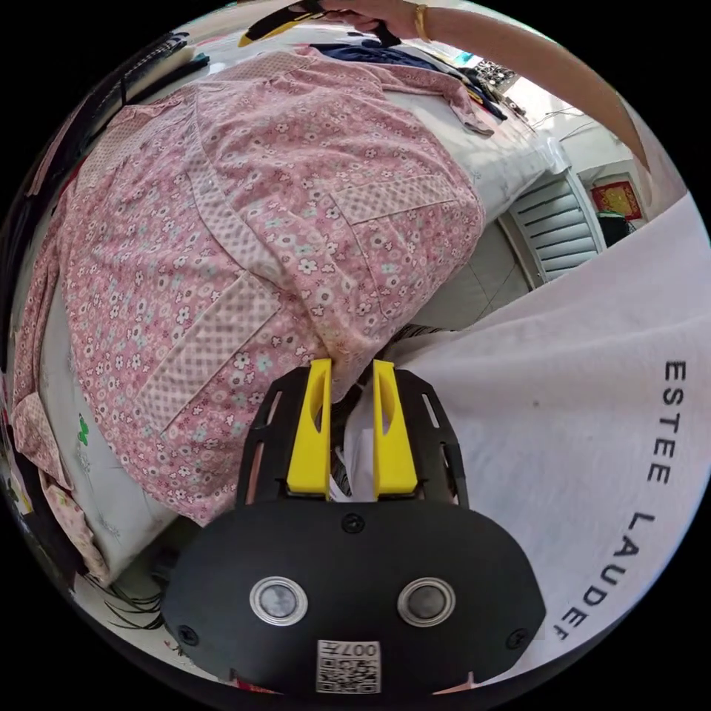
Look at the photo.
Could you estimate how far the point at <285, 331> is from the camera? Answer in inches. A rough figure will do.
7 in

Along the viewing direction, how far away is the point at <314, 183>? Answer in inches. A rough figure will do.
6 in

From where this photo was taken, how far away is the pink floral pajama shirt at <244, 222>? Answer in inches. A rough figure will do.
6 in

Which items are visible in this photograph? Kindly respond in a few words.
Floral garment, gripper, white printed fabric, arm, slatted seat

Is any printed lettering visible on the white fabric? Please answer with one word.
Yes

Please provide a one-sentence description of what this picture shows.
A black gripper with yellow jaws is positioned beside a pink floral garment laid out on a pale surface, while a person's arm reaches in from the top.

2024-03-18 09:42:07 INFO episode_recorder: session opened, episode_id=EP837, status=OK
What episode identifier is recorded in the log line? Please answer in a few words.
EP837

